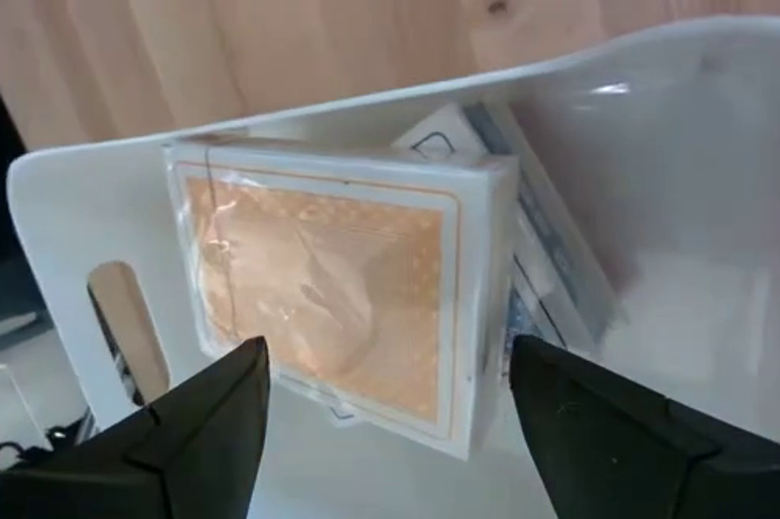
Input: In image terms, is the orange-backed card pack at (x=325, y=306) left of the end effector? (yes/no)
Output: yes
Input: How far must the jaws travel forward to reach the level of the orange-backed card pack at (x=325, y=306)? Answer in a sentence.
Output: The fingertips would come level with the orange-backed card pack at (x=325, y=306) after a forward move of 14 mm.
